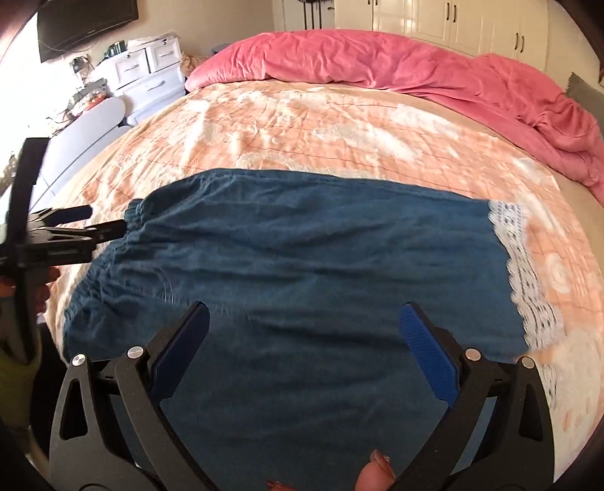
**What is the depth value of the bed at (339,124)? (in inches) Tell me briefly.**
The bed at (339,124) has a depth from the camera of 15.0 inches.

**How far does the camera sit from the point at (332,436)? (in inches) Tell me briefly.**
The distance between the lens and the point at (332,436) is 4.3 inches.

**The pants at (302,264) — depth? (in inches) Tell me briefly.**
Measured from the camera, the pants at (302,264) is 7.2 inches away.

